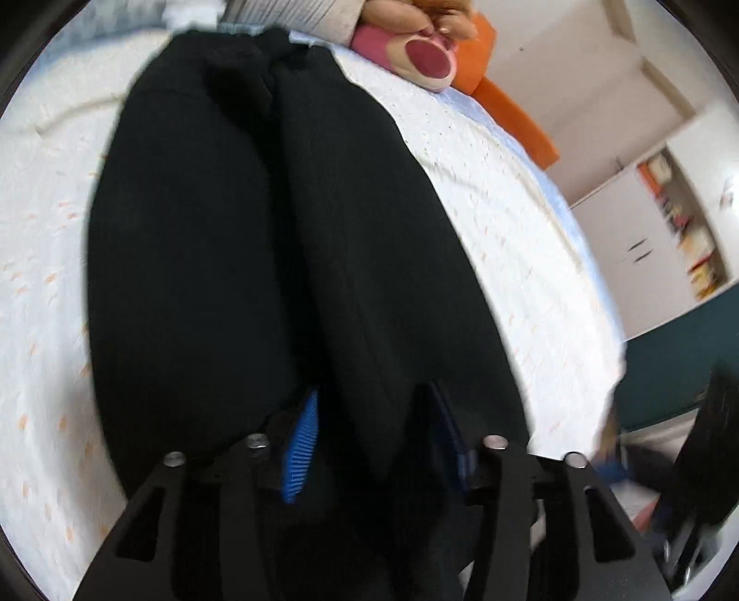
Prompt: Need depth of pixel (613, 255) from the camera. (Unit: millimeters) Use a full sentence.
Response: From where the picture was taken, pixel (613, 255) is about 1298 mm away.

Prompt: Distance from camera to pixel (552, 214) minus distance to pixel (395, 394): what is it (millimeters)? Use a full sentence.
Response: Relative to pixel (395, 394), pixel (552, 214) is further back by 423 mm.

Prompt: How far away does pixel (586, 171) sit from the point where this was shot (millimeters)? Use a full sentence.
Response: Measured from the camera, pixel (586, 171) is 1565 mm away.

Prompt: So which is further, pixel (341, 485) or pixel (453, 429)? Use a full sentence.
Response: Of the two, pixel (341, 485) and pixel (453, 429), the farther is pixel (341, 485).

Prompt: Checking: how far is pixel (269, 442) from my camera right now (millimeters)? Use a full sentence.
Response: From the viewpoint of this photo, pixel (269, 442) is 77 mm away.

